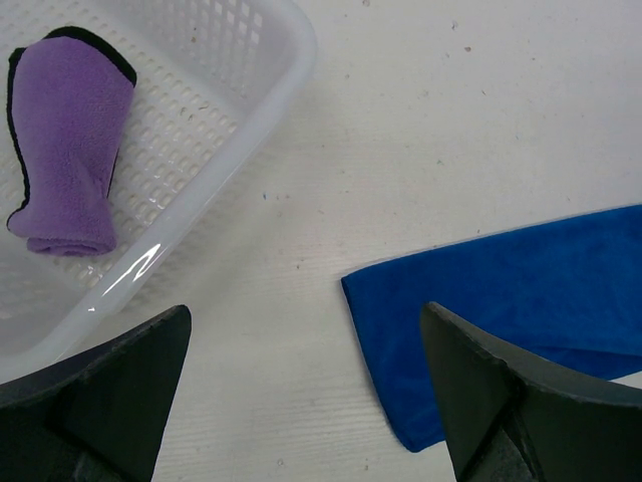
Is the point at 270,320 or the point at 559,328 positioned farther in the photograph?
the point at 559,328

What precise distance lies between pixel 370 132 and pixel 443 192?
0.08 metres

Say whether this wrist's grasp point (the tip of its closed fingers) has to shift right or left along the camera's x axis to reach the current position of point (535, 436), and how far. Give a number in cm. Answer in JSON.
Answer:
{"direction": "right", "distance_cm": 4.6}

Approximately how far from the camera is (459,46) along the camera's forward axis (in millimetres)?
377

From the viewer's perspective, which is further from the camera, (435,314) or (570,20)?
(570,20)

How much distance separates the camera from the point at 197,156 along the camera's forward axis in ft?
1.01

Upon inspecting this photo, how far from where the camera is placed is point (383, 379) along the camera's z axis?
11.77 inches

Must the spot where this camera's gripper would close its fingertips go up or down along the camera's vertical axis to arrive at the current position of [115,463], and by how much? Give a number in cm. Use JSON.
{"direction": "down", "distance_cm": 2.8}

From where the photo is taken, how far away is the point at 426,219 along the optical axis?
33.8 cm

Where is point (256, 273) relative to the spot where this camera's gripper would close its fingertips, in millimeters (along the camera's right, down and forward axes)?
(-47, -2, 157)

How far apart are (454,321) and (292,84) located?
16.8 cm

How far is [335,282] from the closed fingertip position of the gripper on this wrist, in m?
0.17

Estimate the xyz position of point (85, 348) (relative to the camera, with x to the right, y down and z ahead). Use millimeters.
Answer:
(-172, 74, 274)

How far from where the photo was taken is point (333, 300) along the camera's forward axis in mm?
311

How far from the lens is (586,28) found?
0.41m

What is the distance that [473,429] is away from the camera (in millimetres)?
99

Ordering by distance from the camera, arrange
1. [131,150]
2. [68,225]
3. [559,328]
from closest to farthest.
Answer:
[68,225] → [131,150] → [559,328]

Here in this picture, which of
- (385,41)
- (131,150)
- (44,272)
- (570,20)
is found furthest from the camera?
(570,20)

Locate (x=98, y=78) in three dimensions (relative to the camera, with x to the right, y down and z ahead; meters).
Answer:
(-0.152, -0.110, 0.257)

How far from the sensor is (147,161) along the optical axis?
0.987 feet

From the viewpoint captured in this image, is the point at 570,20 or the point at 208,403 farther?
the point at 570,20

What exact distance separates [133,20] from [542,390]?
37.2 centimetres

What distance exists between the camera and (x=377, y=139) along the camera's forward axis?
0.34m

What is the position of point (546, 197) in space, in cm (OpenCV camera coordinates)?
(20.4, -4.4, 36.3)

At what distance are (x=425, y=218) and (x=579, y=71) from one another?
0.786 ft

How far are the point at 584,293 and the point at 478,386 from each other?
313 mm

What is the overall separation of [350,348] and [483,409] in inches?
8.61
